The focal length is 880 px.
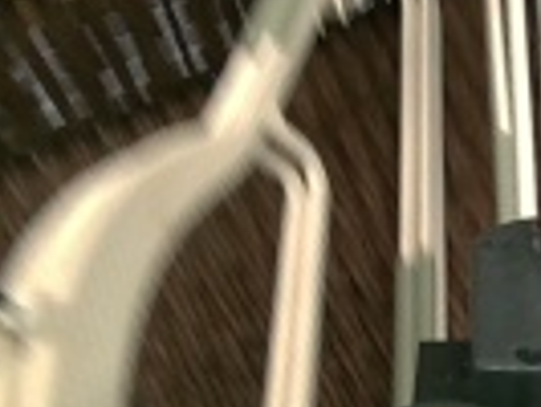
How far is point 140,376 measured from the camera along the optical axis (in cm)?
28.5

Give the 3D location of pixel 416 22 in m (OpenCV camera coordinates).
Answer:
(0.057, -0.070, 0.340)

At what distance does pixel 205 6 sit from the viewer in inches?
12.80

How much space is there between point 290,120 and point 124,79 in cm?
6.0

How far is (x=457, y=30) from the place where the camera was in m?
0.347

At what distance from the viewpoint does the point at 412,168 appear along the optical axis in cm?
30.9

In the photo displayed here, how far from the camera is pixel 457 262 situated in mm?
288

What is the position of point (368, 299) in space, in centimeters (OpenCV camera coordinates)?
(3.2, 3.1, 28.4)

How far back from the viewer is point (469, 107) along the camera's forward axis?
12.72 inches

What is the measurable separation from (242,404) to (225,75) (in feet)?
0.437

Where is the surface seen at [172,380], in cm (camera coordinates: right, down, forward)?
(-2.8, 5.5, 28.2)

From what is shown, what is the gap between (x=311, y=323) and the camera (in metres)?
0.283

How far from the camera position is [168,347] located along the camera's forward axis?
0.289m

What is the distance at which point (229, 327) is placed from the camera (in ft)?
0.949
